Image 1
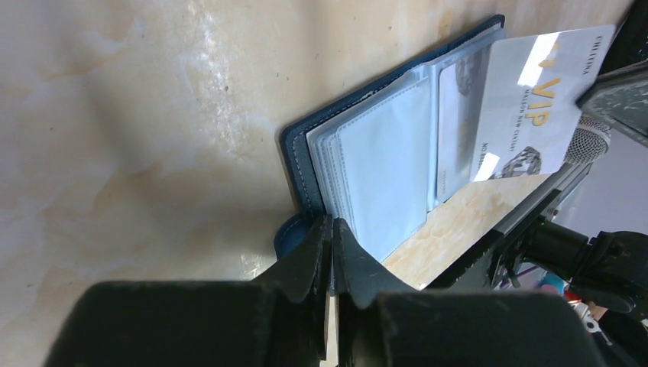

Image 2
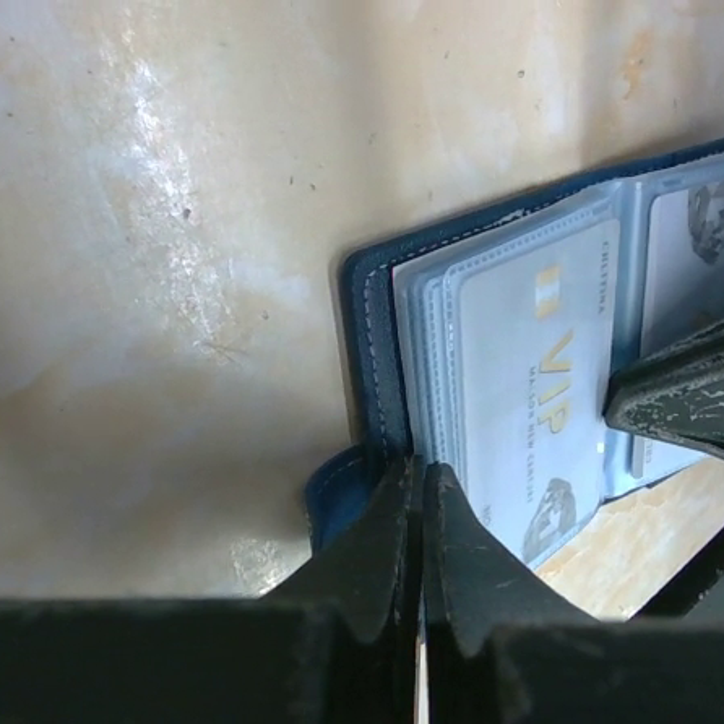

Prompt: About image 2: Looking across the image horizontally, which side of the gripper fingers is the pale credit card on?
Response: right

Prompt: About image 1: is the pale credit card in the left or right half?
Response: right

